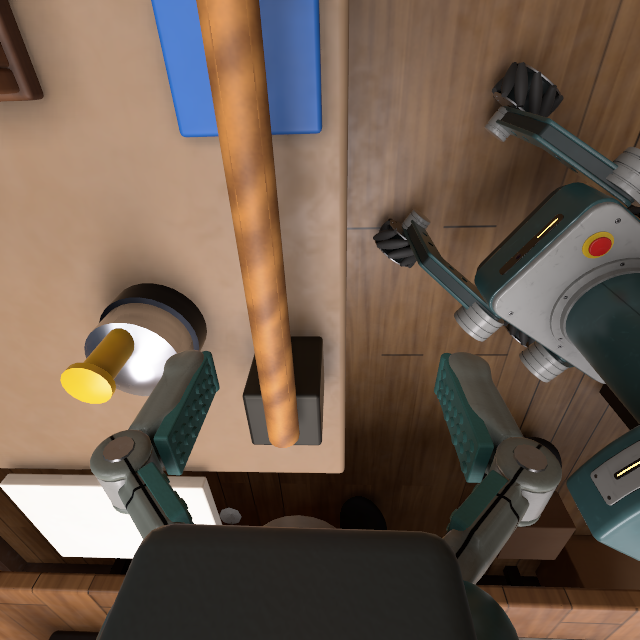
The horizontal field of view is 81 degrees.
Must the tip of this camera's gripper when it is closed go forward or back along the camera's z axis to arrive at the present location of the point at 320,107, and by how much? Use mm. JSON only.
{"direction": "forward", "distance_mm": 154}

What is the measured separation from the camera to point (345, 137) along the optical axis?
29.5 centimetres

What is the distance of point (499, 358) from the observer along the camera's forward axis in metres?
1.35

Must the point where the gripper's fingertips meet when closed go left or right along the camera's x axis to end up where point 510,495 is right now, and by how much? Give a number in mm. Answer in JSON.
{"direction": "right", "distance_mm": 37}

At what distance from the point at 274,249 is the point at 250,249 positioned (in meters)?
0.01

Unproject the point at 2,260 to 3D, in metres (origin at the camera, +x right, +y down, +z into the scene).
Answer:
(-0.312, -0.058, 0.365)

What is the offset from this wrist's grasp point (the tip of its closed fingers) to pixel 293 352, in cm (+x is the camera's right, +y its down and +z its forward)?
(-2.9, 1.7, 25.8)

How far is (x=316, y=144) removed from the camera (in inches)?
11.66

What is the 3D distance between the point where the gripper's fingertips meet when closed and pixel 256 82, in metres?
0.14

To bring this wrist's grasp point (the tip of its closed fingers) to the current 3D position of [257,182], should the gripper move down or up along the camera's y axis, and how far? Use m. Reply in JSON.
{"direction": "up", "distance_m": 0.090}

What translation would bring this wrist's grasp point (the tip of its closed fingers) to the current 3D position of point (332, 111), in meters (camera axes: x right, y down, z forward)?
(0.008, -0.174, 0.164)

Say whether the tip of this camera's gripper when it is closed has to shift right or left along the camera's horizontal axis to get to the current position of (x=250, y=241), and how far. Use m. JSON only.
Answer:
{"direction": "left", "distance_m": 0.042}

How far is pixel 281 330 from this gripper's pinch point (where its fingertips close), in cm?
14.2

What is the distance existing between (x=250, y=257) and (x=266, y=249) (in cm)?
1.1

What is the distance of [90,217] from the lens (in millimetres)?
337

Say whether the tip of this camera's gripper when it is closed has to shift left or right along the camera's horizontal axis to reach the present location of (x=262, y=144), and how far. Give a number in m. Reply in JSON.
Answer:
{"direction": "left", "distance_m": 0.031}

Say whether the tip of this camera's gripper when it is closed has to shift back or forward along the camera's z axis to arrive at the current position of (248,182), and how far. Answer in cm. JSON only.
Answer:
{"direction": "forward", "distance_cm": 8.0}

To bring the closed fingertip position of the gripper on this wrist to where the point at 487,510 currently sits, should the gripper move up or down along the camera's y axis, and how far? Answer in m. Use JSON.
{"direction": "down", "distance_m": 0.021}

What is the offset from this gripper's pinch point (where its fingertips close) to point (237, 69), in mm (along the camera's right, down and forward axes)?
(-40, -131, 52)

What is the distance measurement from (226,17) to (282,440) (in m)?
0.28
